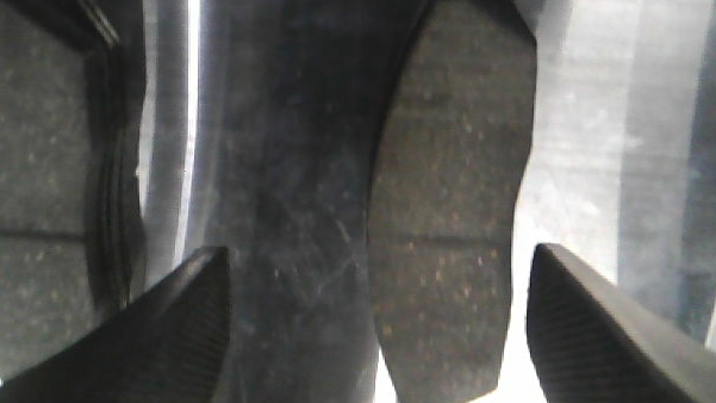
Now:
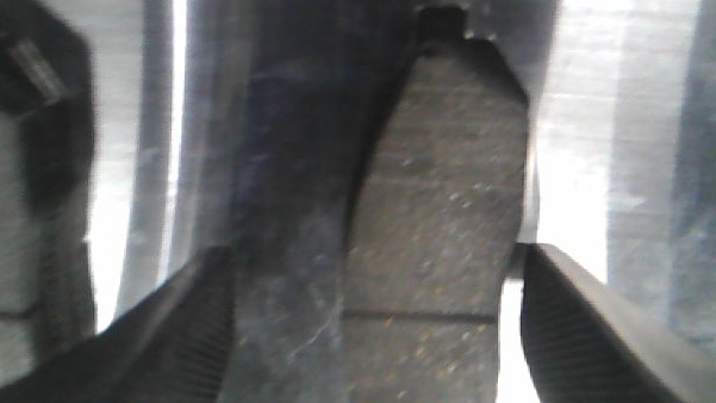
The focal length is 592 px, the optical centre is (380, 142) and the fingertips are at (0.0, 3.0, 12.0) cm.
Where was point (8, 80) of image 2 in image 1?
[75, 23]
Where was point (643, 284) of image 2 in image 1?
[643, 222]
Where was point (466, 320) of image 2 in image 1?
[481, 245]
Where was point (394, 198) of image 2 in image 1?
[416, 130]
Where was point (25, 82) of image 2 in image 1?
[90, 26]
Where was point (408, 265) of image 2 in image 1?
[428, 192]
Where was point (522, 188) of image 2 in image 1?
[531, 121]
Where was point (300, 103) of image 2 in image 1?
[331, 45]
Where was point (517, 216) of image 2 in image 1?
[527, 147]
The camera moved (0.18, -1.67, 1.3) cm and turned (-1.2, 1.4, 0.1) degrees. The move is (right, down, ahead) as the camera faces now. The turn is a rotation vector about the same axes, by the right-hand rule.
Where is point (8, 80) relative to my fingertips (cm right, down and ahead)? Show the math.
Match in image 1: (75, 23)
Lens distortion: small
Without the rotation = (75, 23) rotated by (1.2, -1.4, -0.1) degrees = (55, 9)
Shift in y = 9 - 80 = -71 px
Pixels from centre = 9 - 142 = -133 px
Depth = (focal length × move down - pixels from centre × move ahead) / shift = (592 × (-1.67) - (-133) × 1.3) / (-71) = (-988.64 - (-172.9)) / (-71) = -815.74 / (-71) = 11.5 cm
Right of the camera = (x - centre x) × depth / focal length = (8 - 380) × 11.5 / 592 = -7.2 cm
Down from the camera = (y - centre y) × depth / focal length = (80 - 142) × 11.5 / 592 = -1.2 cm
Offset = (right, down, depth) - fingertips = (-7.2, -1.2, 11.5) - (0.0, 3.0, 12.0) = (-7.2, -4.2, -0.5) cm
Between the fingers? no
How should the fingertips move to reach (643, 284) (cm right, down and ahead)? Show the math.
Match in image 1: (643, 222)
Lens distortion: small
Without the rotation = (643, 222) rotated by (1.2, -1.4, -0.1) degrees = (625, 208)
Shift in y = 208 - 284 = -76 px
Pixels from centre = 208 - 142 = 66 px
Depth = (focal length × move down - pixels from centre × move ahead) / shift = (592 × (-1.67) - 66 × 1.3) / (-76) = (-988.64 - 85.8) / (-76) = -1074.44 / (-76) = 14.1 cm
Right of the camera = (x - centre x) × depth / focal length = (643 - 380) × 14.1 / 592 = 6.3 cm
Down from the camera = (y - centre y) × depth / focal length = (284 - 142) × 14.1 / 592 = 3.4 cm
Offset = (right, down, depth) - fingertips = (6.3, 3.4, 14.1) - (0.0, 3.0, 12.0) = (6.3, 0.4, 2.1) cm
Between the fingers? no
